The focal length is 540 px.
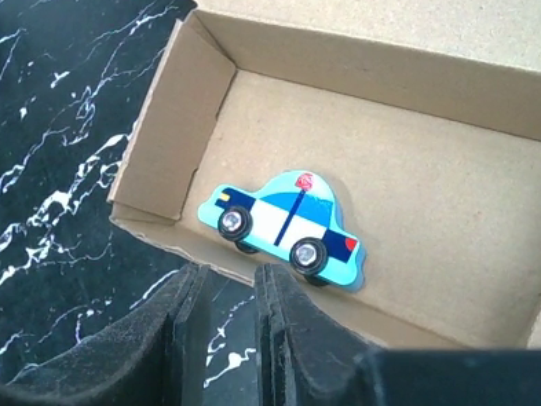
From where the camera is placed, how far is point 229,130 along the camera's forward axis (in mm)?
284

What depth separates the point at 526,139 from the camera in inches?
8.85

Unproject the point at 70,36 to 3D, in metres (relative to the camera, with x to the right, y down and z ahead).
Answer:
(-0.129, -0.108, 0.348)

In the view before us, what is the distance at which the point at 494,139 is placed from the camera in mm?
230

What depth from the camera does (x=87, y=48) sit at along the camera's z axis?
0.34m

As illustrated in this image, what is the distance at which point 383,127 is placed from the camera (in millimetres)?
250

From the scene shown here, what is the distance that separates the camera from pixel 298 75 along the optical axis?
0.26m

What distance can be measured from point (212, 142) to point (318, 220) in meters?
0.08

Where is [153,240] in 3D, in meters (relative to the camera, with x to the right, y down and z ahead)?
(-0.050, 0.016, 0.232)

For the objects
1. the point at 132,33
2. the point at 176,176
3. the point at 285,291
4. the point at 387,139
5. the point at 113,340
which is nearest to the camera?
the point at 113,340

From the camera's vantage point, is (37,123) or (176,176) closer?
(176,176)

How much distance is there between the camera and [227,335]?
0.26m

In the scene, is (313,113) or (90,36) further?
(90,36)

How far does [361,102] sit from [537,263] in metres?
0.10

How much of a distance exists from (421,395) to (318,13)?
205mm

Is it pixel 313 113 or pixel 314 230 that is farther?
pixel 313 113

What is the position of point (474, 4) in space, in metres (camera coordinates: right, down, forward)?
(0.072, -0.070, 0.194)

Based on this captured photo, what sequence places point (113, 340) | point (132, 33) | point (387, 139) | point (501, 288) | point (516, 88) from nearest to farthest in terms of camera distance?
1. point (113, 340)
2. point (516, 88)
3. point (501, 288)
4. point (387, 139)
5. point (132, 33)

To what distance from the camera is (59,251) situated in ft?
1.03

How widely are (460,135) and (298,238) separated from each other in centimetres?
8.3

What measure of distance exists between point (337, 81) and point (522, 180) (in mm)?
91

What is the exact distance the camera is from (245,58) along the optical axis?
272 millimetres

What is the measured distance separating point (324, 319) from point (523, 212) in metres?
0.15
